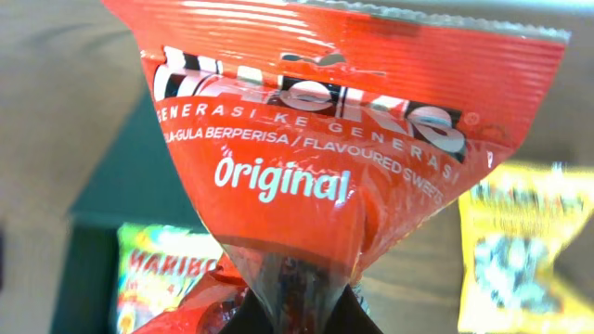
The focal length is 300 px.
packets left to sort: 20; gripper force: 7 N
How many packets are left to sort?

There are 20 packets left to sort.

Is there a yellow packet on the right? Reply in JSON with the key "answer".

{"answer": "yes"}

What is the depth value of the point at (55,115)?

15.7 in

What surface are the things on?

a brownish-grey tabletop

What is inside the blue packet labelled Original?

The packet labelled Original is red, not blue, and its text says it holds flavoured sweets.

